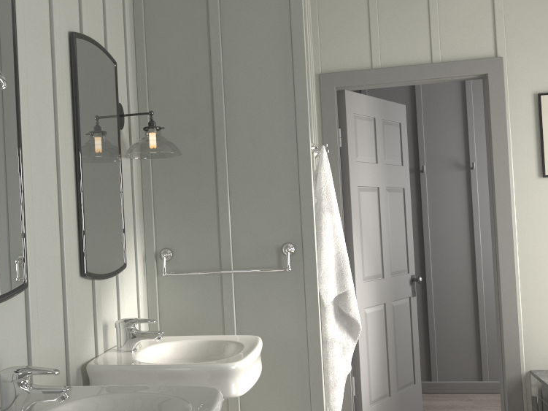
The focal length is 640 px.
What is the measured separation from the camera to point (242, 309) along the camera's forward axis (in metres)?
2.81

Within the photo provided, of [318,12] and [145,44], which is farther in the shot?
[318,12]

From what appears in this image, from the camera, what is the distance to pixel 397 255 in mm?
4269

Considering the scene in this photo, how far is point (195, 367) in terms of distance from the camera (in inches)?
79.2

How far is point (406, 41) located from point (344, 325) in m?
1.74

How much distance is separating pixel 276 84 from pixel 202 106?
339mm

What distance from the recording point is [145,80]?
287 centimetres

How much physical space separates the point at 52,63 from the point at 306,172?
1190mm

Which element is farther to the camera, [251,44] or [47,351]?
[251,44]

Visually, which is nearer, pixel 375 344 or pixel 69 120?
pixel 69 120

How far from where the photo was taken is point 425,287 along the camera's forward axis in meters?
5.01

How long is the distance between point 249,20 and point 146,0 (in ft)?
1.60

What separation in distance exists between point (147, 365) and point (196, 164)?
3.52 ft

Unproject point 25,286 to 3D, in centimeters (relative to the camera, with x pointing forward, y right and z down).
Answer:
(170, -68, 22)

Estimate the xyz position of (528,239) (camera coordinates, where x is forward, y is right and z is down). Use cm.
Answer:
(368, 139, 19)

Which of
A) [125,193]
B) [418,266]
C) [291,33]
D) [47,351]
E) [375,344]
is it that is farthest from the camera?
[418,266]

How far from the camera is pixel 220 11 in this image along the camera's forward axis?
9.37ft

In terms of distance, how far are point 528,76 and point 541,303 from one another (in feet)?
4.10

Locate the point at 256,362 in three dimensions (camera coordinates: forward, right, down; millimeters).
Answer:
(2238, -62, 546)

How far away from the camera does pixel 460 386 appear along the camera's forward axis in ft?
16.2

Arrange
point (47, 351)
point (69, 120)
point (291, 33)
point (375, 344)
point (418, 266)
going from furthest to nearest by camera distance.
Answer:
point (418, 266) → point (375, 344) → point (291, 33) → point (69, 120) → point (47, 351)

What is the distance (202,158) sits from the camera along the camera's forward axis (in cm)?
285

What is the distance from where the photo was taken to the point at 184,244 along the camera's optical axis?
284 cm
